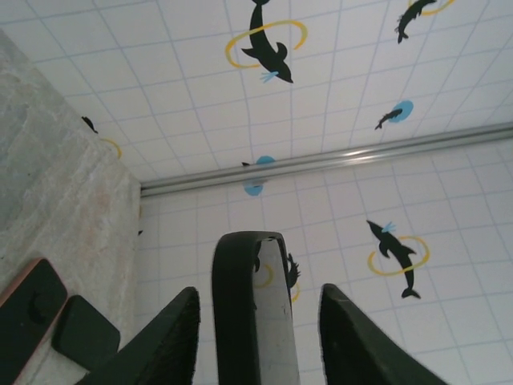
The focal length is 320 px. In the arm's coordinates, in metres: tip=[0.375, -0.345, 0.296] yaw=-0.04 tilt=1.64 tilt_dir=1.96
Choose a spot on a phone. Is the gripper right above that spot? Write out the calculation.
Phone: pixel (33, 301)
Where the gripper would land: (247, 304)
Error right in the picture ≈ 0.057 m, ignoring height (the point only appears left of the landing spot because of the viewpoint)
Error up in the picture ≈ 0.251 m
Picture right, in the arm's axes = (cos(yaw), sin(yaw)) = (cos(-0.04), sin(-0.04)) = (0.999, -0.040)
Picture up, in the arm's axes = (-sin(yaw), cos(yaw)) = (0.040, 0.999)
Move = error right * picture right + error up * picture up = 0.057 * (0.999, -0.040) + 0.251 * (0.040, 0.999) = (0.067, 0.248) m
Goal = tip + move = (0.375, -0.345) + (0.067, 0.248) = (0.442, -0.097) m
Distance to move = sqrt(0.067^2 + 0.248^2) = 0.257 m
Lined up (within 0.02 m)? 0.257 >= 0.02, so no
